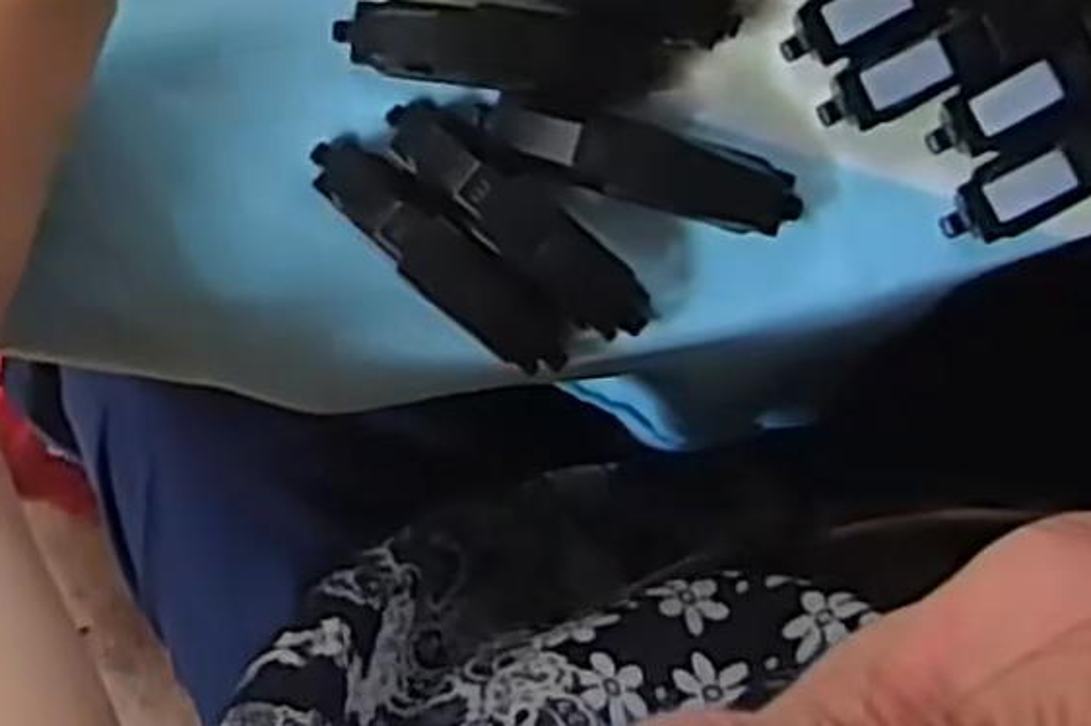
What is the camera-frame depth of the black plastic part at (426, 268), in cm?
33.8
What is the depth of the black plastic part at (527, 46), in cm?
33.3
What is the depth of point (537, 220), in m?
0.326
